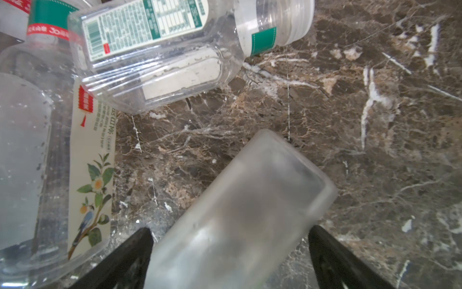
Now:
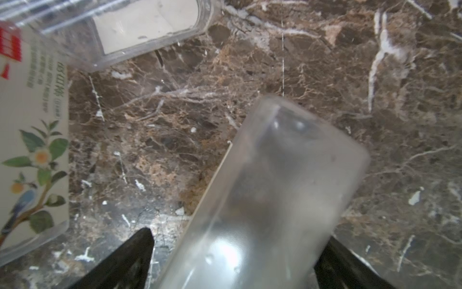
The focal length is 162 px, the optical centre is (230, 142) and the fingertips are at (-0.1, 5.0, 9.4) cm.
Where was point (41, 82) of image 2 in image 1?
[102, 125]
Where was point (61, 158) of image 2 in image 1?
[109, 183]
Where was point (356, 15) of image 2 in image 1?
[348, 70]
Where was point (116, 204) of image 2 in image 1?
[147, 223]
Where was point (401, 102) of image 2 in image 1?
[389, 141]
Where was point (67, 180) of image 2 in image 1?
[111, 201]
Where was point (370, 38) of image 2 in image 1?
[360, 89]
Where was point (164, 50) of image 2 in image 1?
[192, 96]
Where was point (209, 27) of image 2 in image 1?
[229, 79]
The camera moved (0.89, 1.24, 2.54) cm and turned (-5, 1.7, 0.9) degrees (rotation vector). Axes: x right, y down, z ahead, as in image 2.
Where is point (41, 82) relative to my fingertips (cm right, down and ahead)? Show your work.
In image 1: (102, 125)
Lens distortion: small
With the camera's turn undone = (102, 125) rotated by (5, -1.7, -0.9) degrees = (92, 112)
Parallax in x = 92 − 41 = 51 px
Pixels from centre = 92 − 230 = -138 px
Depth = (focal length × move right − pixels from centre × move ahead) / parallax = (162 × 0.89 − (-138) × 2.54) / 51 = (144.18 − (-350.52)) / 51 = 494.7 / 51 = 9.7 cm
Right of the camera ≈ -11.4 cm
Down from the camera ≈ -3.4 cm
Offset = (right, down, depth) − fingertips = (-11.4, -3.4, 9.7) − (-0.1, 5.0, 9.4) = (-11.3, -8.4, 0.3) cm
Is that point where the fingertips would close? no
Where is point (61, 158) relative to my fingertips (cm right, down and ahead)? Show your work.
In image 1: (109, 183)
Lens distortion: small
With the camera's turn undone = (109, 183) rotated by (5, -1.7, -0.9) degrees = (104, 171)
Parallax in x = 104 − 61 = 43 px
Pixels from centre = 104 − 230 = -126 px
Depth = (focal length × move right − pixels from centre × move ahead) / parallax = (162 × 0.89 − (-126) × 2.54) / 43 = (144.18 − (-320.04)) / 43 = 464.22 / 43 = 10.8 cm
Right of the camera ≈ -11.3 cm
Down from the camera ≈ 0.9 cm
Offset = (right, down, depth) − fingertips = (-11.3, 0.9, 10.8) − (-0.1, 5.0, 9.4) = (-11.2, -4.1, 1.4) cm
Is that point where the fingertips would close? no
